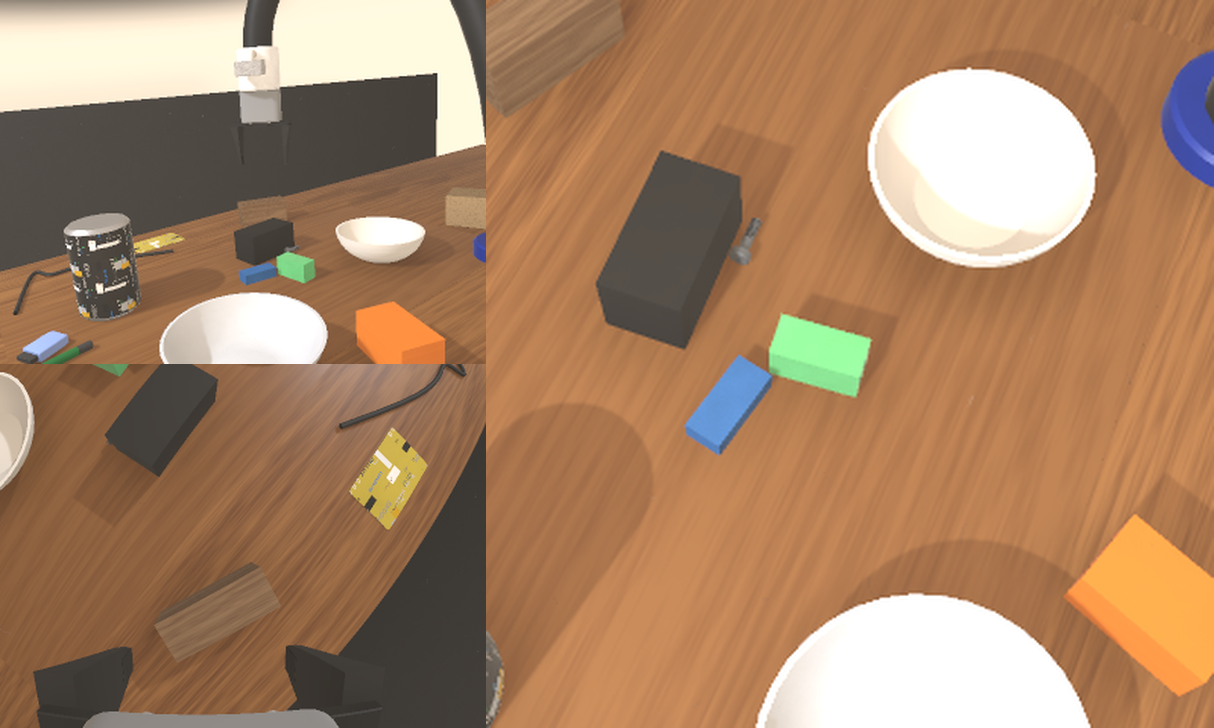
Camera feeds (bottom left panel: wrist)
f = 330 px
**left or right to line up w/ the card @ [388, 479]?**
right

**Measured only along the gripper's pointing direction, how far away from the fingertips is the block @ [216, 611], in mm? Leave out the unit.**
67

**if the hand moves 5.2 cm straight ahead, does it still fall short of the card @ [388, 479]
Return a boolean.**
True

